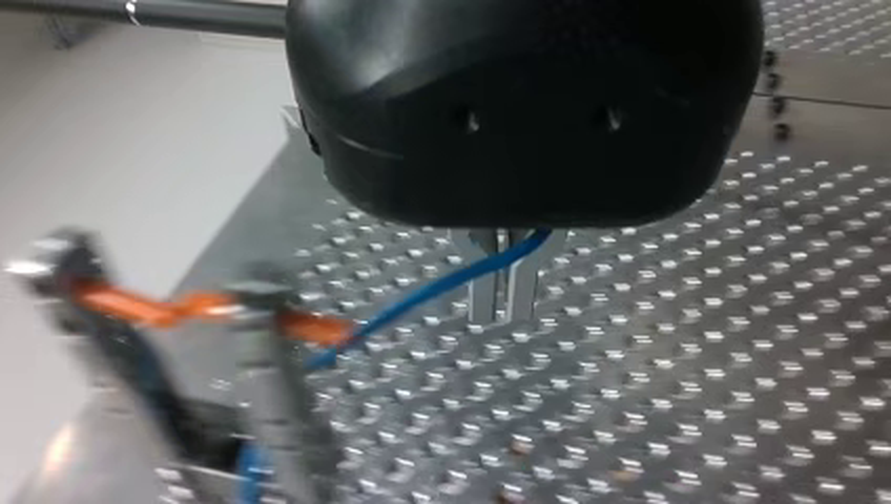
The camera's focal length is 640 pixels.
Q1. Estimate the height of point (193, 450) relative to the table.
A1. Approximately 12.6 cm

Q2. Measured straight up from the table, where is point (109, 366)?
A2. Approximately 14.9 cm

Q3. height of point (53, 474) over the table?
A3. Approximately 0.0 cm

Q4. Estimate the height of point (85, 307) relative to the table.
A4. Approximately 16.2 cm

